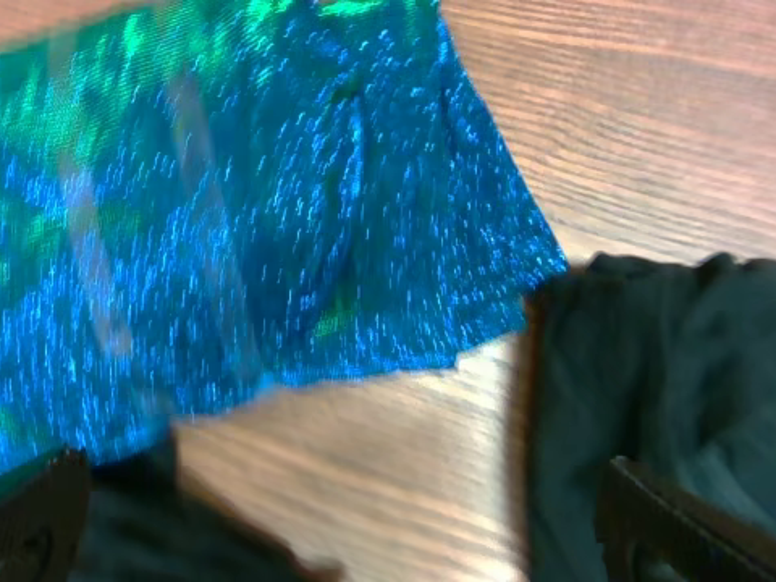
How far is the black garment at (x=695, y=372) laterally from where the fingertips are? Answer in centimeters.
right 10 centimeters

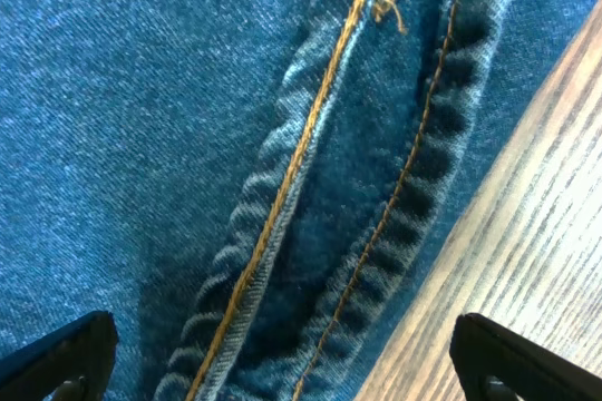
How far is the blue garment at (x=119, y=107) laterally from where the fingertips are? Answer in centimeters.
left 4 centimeters

